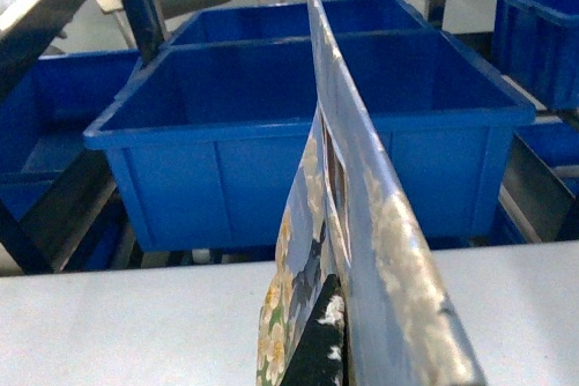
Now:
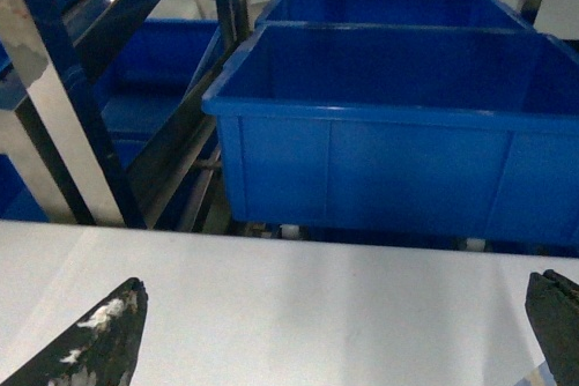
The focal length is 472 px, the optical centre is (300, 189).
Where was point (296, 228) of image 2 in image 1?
[206, 251]
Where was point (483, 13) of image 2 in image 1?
[392, 15]
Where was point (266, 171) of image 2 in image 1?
[162, 199]
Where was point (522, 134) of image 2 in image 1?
[402, 133]
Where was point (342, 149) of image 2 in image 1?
[232, 168]
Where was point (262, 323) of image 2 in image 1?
[157, 355]
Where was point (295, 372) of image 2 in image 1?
out of view
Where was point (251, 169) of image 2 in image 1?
[146, 199]
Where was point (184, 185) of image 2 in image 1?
[101, 221]
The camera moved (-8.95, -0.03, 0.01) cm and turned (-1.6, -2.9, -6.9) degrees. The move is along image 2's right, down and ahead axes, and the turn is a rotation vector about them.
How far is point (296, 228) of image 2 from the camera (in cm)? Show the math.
Match in image 1: (206, 251)
Lens distortion: small
With the camera's turn undone = (206, 251) rotated by (1.6, 2.9, 6.9) degrees = (225, 227)
Shift in x = 225 - 296 = -71 px
Pixels from centre = 225 - 300 = -75 px
Depth = (focal length × move right - pixels from centre × move ahead) / shift = (472 × (-8.95) - (-75) × 0.01) / (-71) = (-4224.4 - (-0.75)) / (-71) = -4223.65 / (-71) = 59.5 cm
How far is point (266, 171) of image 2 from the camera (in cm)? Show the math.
Match in image 1: (162, 199)
Lens distortion: small
With the camera's turn undone = (162, 199) rotated by (1.6, 2.9, 6.9) degrees = (188, 171)
Shift in x = 188 - 266 = -78 px
Pixels from centre = 188 - 300 = -112 px
Depth = (focal length × move right - pixels from centre × move ahead) / shift = (472 × (-8.95) - (-112) × 0.01) / (-78) = (-4224.4 - (-1.12)) / (-78) = -4223.28 / (-78) = 54.1 cm
